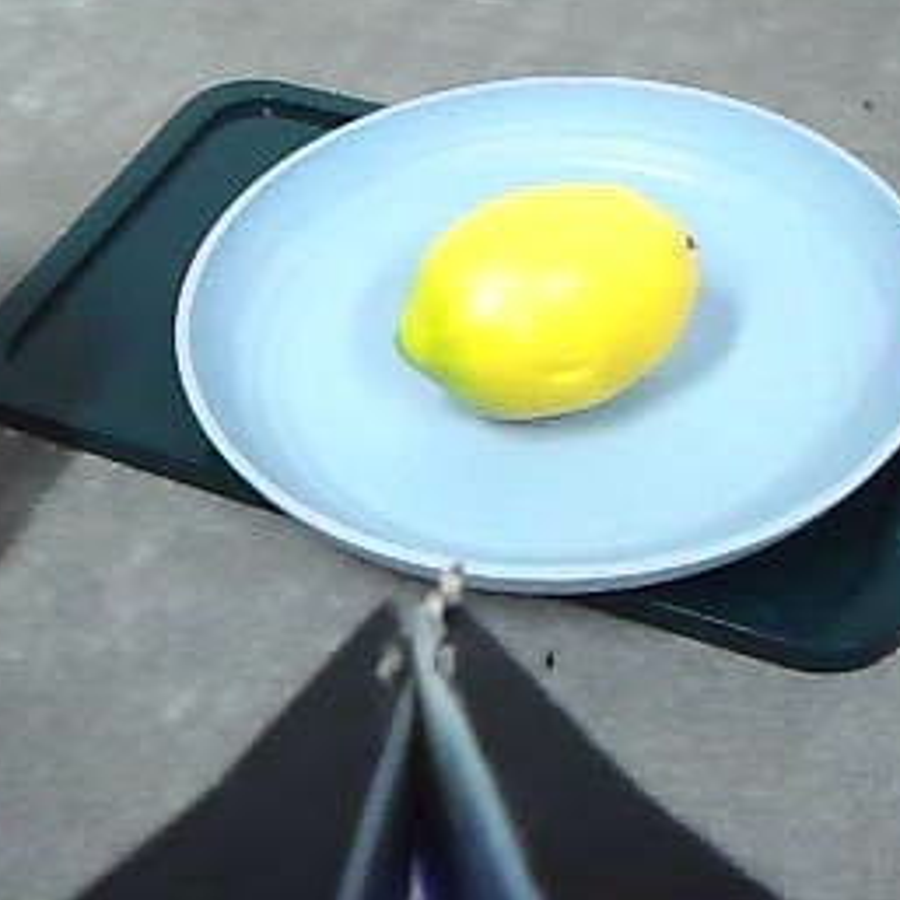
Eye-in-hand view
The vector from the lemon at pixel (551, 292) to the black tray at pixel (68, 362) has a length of 151 millimeters.
